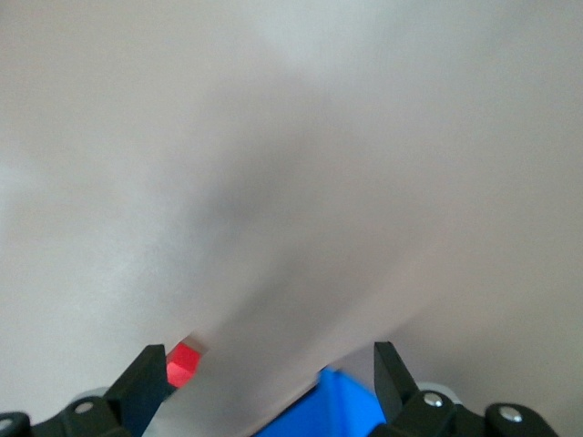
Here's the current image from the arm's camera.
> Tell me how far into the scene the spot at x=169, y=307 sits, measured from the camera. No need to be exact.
about 46 centimetres
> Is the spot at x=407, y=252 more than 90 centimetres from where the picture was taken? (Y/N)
N
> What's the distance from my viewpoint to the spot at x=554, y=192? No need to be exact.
about 39 centimetres
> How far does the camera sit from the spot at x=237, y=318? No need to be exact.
about 47 centimetres
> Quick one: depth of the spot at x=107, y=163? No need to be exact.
about 38 centimetres
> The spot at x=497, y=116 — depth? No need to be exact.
about 36 centimetres
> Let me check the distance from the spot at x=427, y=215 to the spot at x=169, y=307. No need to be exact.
about 34 centimetres
